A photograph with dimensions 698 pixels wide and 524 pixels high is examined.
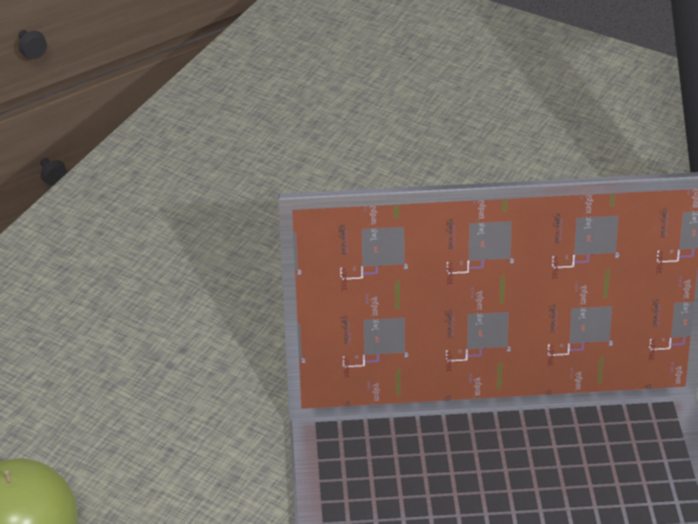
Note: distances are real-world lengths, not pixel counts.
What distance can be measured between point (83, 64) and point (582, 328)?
69.2 cm

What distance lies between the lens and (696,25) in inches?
46.45

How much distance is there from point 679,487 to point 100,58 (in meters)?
0.794

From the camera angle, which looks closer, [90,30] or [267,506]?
[267,506]

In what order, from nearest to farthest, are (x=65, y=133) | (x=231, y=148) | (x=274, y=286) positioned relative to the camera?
1. (x=274, y=286)
2. (x=231, y=148)
3. (x=65, y=133)

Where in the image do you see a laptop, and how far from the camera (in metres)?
(494, 352), 1.194 metres

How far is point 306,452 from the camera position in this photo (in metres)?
1.188

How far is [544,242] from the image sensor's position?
1149mm

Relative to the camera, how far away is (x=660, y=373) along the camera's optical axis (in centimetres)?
121.3

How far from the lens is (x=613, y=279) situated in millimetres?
1168

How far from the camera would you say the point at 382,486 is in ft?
3.816

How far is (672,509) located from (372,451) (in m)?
0.213

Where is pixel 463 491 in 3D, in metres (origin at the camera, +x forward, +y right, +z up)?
(1.159, 0.080, -0.160)

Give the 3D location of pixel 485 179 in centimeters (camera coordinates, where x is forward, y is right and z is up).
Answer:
(143.1, 11.7, 7.1)

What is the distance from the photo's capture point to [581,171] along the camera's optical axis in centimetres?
143.8

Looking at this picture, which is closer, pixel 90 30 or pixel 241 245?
pixel 241 245

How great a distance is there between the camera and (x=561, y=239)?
45.22 inches

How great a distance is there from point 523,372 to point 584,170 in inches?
11.56
